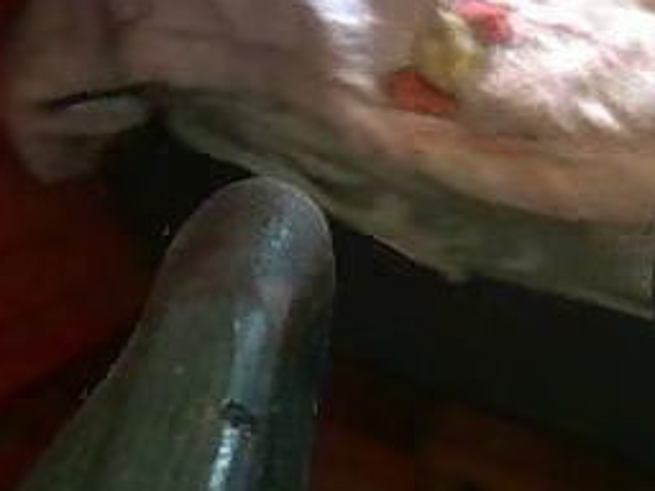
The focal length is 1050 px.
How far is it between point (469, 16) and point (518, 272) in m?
0.209

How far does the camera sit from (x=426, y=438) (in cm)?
95.8

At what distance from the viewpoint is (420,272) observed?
85.9 cm

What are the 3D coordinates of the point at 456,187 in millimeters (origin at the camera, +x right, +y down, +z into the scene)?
(92, -41, 725)

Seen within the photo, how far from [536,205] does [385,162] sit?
0.112 meters

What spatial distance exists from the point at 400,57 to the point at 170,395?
2.251 feet

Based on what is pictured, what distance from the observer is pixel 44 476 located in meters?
0.067

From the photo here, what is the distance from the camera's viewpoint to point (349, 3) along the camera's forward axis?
74.4 cm

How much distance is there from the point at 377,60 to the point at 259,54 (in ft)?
0.315

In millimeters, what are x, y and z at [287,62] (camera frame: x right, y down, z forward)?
(-28, -135, 764)

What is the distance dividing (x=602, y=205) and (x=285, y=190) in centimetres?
61.7

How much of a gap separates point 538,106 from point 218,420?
63.9 cm

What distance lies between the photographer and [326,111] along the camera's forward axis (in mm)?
750

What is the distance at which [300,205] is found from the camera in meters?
0.103

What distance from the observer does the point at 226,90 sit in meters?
0.813

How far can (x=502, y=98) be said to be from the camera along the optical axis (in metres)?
0.692

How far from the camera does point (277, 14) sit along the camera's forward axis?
0.756 metres

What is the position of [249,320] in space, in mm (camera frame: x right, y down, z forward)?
(-5, 5, 76)
